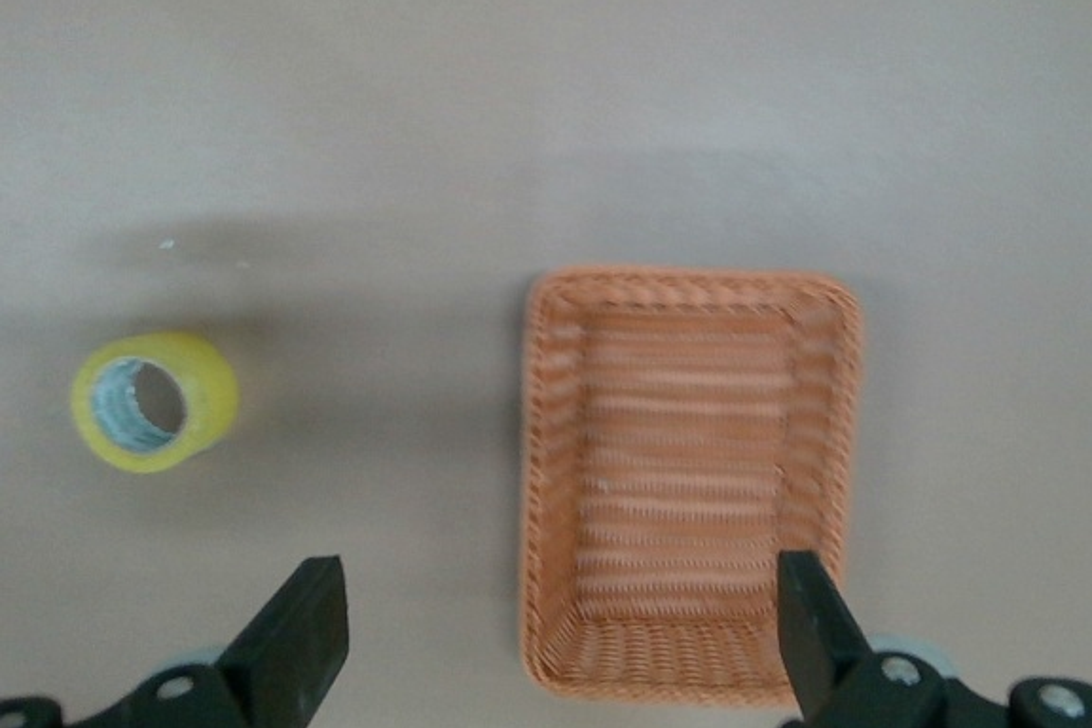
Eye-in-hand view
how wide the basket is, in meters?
About 0.239m, judging by the image.
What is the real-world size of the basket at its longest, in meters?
Approximately 0.335m.
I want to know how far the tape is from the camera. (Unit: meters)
Roughly 0.572m from the viewpoint.
